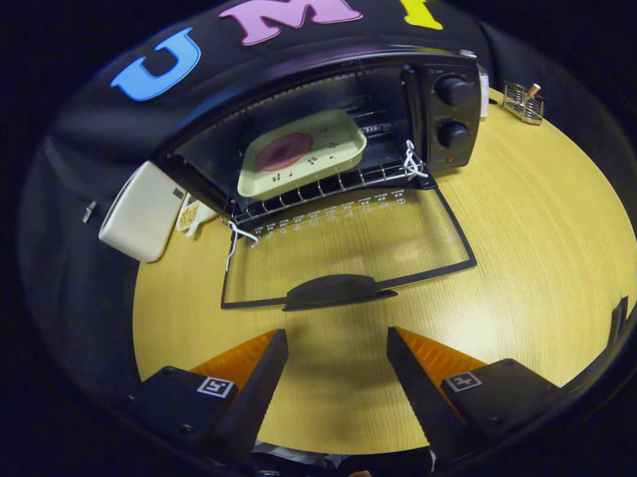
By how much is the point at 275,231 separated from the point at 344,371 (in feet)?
0.720

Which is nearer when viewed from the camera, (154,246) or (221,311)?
(221,311)

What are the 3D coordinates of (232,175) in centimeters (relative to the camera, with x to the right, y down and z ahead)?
(-12.5, -10.4, 28.6)

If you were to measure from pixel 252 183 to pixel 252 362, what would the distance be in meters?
0.205

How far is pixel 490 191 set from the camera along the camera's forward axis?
0.217 metres

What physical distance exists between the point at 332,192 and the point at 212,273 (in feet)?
0.743

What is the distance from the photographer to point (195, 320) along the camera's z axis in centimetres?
27.5

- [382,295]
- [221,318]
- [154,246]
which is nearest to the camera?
[382,295]

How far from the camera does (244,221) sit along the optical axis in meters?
0.270

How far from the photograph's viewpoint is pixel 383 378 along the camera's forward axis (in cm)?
16.3

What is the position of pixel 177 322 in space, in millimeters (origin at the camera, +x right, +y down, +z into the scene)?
(-246, 160, 289)

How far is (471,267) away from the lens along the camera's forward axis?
0.597 feet

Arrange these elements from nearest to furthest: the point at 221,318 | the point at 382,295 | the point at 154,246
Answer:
the point at 382,295
the point at 221,318
the point at 154,246

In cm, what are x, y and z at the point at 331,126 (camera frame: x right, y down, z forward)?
(1.4, -16.2, 23.8)

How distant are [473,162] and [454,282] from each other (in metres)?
0.212

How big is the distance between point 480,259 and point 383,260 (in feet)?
0.371

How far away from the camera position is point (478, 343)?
0.485ft

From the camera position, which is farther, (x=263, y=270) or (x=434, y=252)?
(x=263, y=270)

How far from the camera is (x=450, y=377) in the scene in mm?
59

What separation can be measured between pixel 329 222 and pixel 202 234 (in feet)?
0.770

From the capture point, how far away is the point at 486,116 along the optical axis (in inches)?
10.25

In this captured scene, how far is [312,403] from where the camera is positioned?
17.1 centimetres
